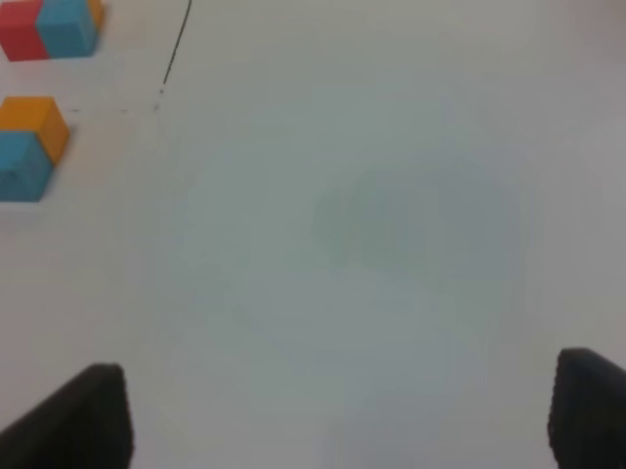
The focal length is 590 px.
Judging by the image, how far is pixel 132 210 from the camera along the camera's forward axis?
0.402m

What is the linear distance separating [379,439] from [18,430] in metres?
0.238

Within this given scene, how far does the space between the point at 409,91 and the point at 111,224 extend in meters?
0.248

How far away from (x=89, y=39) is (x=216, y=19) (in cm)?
11.2

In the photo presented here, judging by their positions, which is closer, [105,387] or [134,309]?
[105,387]

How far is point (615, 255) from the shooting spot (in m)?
0.367

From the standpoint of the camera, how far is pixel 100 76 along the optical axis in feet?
1.616

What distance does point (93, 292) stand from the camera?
1.189ft

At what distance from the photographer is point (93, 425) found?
0.335 feet

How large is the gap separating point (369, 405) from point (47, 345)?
7.33 inches

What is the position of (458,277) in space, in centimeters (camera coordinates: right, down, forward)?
(9.0, 2.4, 36.0)

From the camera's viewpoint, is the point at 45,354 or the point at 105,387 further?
the point at 45,354

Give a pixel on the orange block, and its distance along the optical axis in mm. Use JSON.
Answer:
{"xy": [31, 116], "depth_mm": 410}

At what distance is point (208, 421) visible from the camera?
31.1 cm

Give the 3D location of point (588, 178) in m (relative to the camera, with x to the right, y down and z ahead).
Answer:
(0.190, -0.041, 0.407)

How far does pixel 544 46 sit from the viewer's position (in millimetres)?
499

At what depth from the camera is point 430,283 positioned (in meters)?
0.359

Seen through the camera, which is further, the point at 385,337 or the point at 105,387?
the point at 385,337
